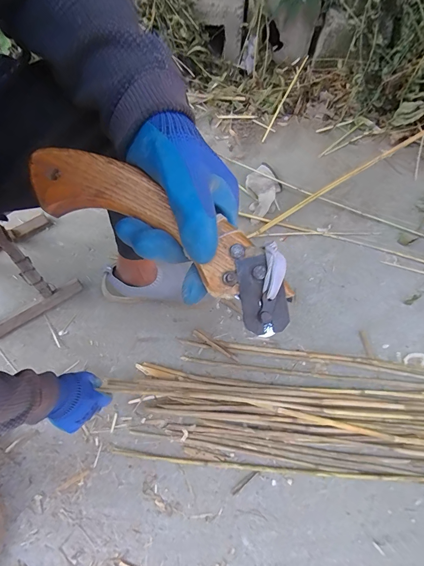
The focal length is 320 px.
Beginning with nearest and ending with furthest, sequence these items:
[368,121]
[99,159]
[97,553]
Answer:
[99,159]
[97,553]
[368,121]

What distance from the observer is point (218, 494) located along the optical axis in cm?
60.2

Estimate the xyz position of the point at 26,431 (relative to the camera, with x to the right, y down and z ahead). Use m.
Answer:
(-0.378, 0.301, 0.642)

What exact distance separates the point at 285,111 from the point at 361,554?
1.049 meters

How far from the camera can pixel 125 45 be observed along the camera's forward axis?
23.8cm

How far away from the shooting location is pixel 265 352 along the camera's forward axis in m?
0.689

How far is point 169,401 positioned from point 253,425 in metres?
0.176

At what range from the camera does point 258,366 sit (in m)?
0.679

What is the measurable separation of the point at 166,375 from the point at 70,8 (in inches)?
22.81

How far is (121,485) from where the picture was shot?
61.0cm

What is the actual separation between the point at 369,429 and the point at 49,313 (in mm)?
718

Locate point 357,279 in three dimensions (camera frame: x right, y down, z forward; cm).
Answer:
(34.8, -0.7, 75.4)

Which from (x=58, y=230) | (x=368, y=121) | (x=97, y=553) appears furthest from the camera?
(x=368, y=121)

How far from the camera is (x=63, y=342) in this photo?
70.6cm

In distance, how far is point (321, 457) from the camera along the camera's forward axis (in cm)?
61.7

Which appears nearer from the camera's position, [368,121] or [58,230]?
[58,230]

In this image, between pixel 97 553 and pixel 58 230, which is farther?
pixel 58 230

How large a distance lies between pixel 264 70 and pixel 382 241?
1.988 ft

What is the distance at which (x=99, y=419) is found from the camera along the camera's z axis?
0.650 metres

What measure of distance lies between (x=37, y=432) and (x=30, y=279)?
31.6 centimetres

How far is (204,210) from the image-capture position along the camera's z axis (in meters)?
0.201

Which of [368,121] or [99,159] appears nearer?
[99,159]

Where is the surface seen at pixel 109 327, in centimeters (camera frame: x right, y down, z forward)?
(-23.3, 10.1, 71.7)
